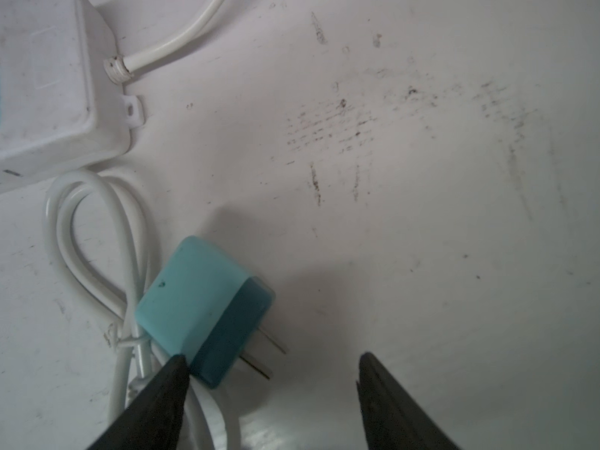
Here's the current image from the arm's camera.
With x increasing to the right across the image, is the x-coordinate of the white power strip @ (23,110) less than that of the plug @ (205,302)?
yes
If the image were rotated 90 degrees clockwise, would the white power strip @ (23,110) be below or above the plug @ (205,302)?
above
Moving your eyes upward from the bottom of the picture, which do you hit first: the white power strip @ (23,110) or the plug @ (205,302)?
the plug
